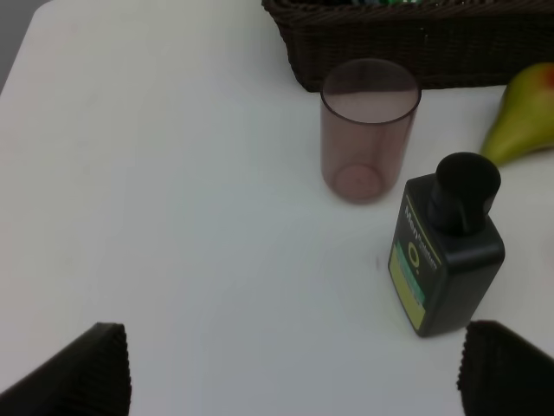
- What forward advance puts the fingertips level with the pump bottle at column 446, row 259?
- ~13.5 cm
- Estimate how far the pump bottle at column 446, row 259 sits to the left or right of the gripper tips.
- 8.1 cm right
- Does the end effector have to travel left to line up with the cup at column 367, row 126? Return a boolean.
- False
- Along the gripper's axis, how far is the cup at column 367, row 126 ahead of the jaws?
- ~22.6 cm
